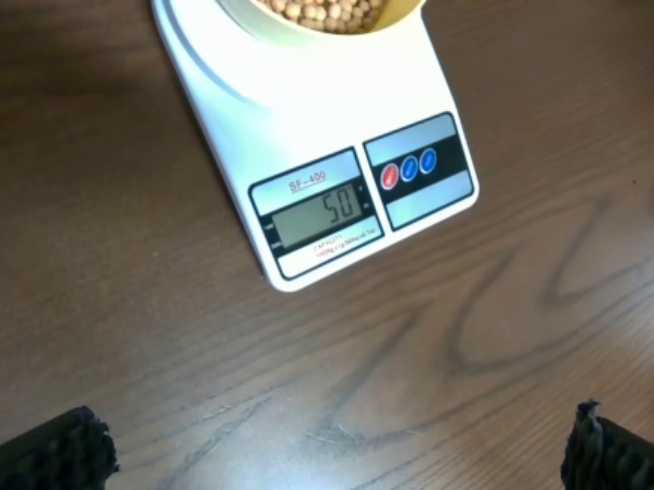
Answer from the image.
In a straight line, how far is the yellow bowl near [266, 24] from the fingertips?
Approximately 18 cm.
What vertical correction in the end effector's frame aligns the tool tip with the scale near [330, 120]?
3 cm up.
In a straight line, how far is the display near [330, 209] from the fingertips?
Approximately 19 cm.
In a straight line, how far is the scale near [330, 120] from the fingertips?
Approximately 21 cm.
